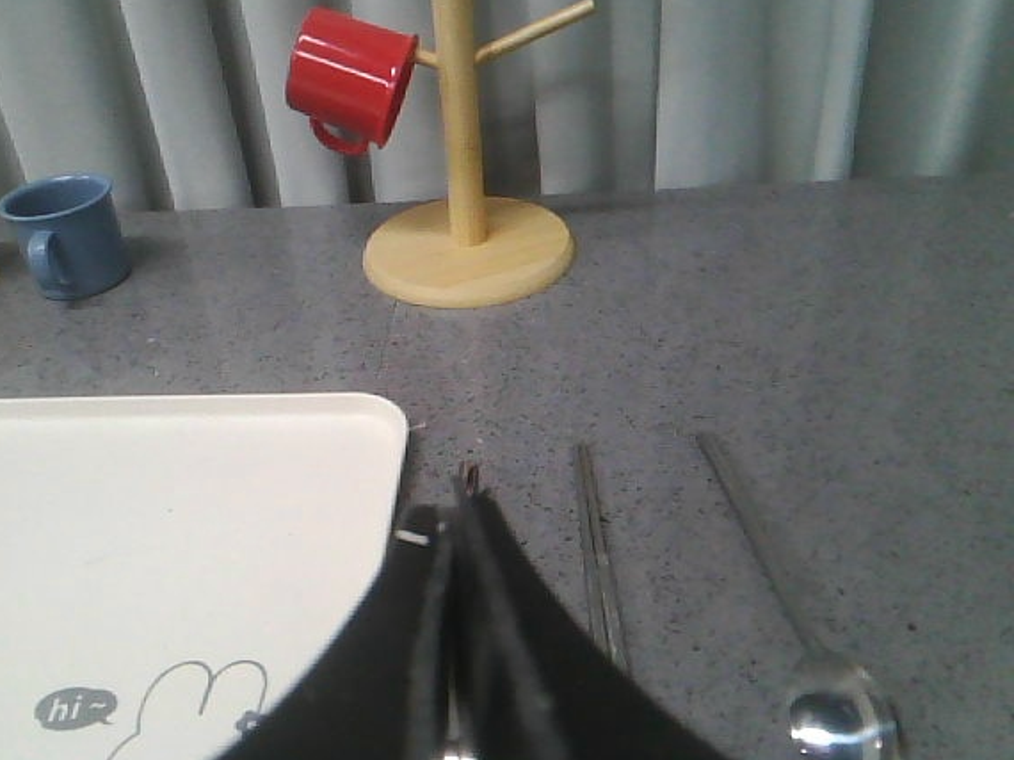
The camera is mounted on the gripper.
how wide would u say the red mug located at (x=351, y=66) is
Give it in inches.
Around 2.8 in
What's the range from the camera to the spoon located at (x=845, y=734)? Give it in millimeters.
Around 305 mm
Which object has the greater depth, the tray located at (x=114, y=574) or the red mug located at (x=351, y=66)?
The red mug
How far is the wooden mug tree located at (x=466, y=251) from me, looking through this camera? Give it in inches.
Around 23.6 in
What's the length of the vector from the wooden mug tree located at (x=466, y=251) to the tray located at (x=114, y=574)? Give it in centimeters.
Around 31.1 cm
